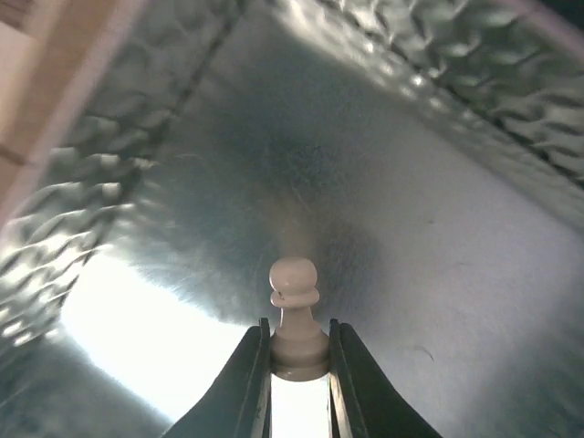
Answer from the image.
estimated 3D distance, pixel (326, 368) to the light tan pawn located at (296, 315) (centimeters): 1.4
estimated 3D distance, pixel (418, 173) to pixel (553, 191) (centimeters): 4.3
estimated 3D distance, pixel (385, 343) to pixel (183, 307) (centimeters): 6.9
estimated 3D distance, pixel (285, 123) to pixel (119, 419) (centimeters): 11.7
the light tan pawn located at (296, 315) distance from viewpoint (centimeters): 9.0
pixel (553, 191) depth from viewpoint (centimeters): 11.2
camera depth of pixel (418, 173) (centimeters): 11.3
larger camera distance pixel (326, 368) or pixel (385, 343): pixel (385, 343)
